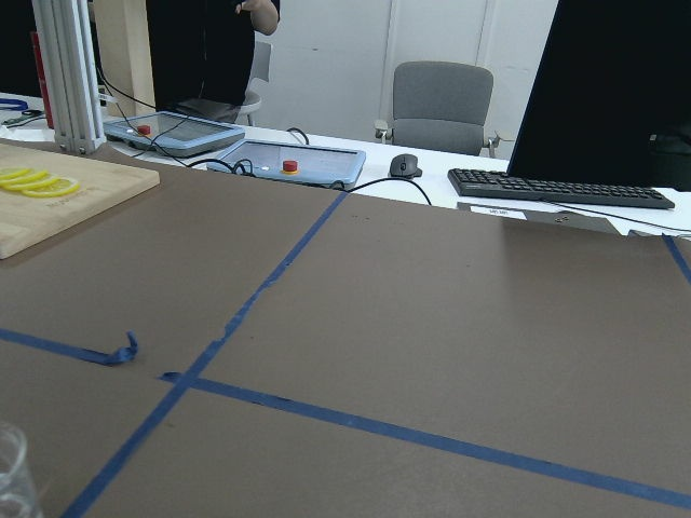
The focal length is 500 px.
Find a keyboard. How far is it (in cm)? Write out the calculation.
Pixel: (471, 182)
Opposite edges: (451, 181), (662, 195)
Span in the image = √((662 − 451)² + (195 − 181)²) = 211 px
True span ≈ 43.6 cm
Depth = focal length × true span ÷ span in the image = 500 × 43.6 ÷ 211 = 103.3 cm
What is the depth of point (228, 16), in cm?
165.1
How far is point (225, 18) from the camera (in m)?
1.645
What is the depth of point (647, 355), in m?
0.396
